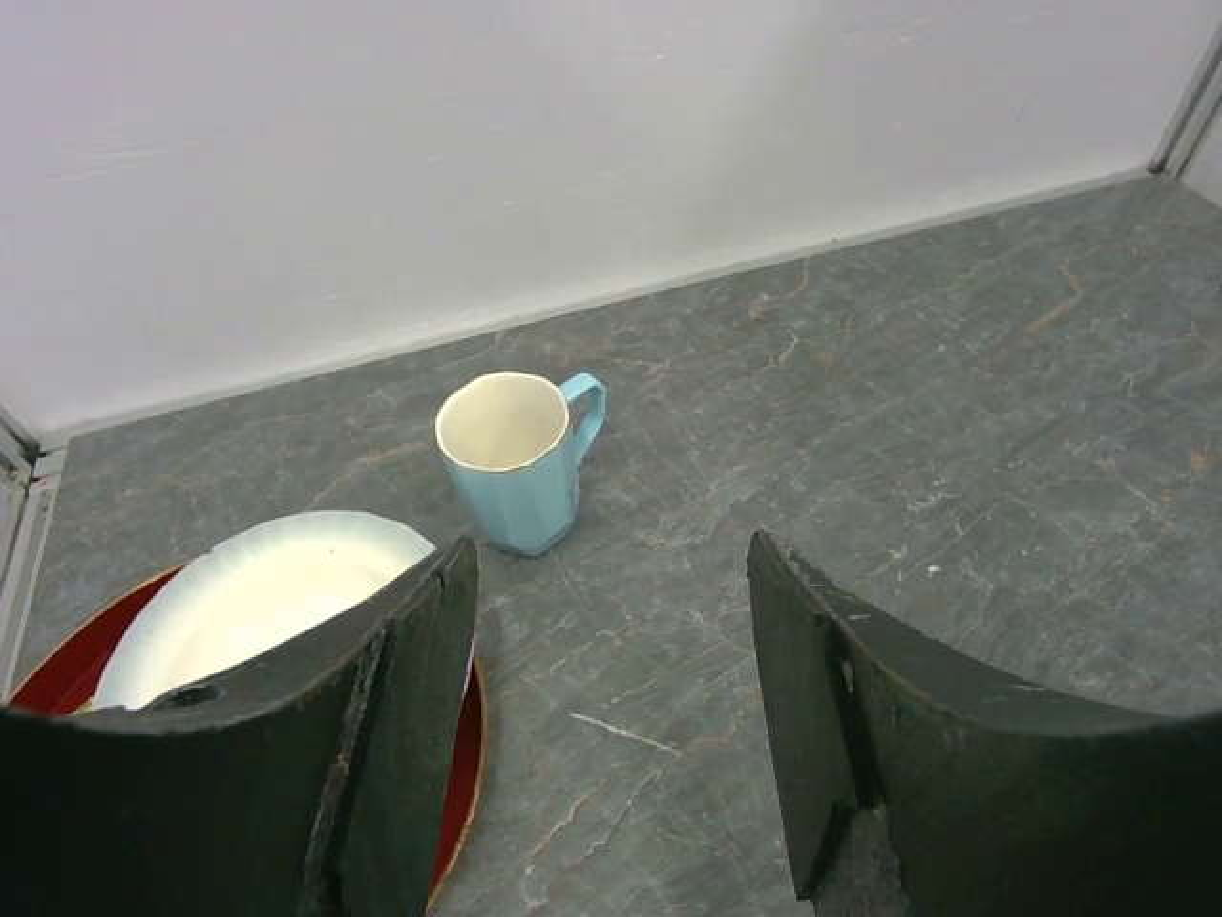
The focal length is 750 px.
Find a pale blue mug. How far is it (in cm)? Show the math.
Position in the image: (510, 447)
Edges: (520, 373), (520, 553)
Size in pixels = 553 - 373 = 180 px
True size ≈ 11.9 cm
Distance from the camera = focal length × true size / size in pixels = 750 × 11.9 / 180 = 49.6 cm
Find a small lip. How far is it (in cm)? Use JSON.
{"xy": [447, 453], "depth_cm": 43.9}
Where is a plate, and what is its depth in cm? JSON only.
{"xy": [294, 572], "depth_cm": 46.5}
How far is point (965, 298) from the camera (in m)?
0.674
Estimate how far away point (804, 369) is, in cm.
62.7
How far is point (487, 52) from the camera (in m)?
0.549
